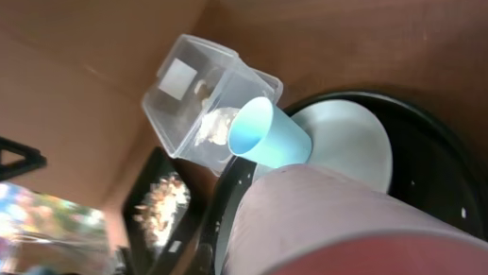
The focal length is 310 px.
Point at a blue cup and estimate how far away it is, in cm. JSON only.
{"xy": [269, 140], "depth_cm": 33.7}
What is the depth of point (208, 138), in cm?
47.8
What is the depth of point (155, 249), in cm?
61.1
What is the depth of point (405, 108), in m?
0.294
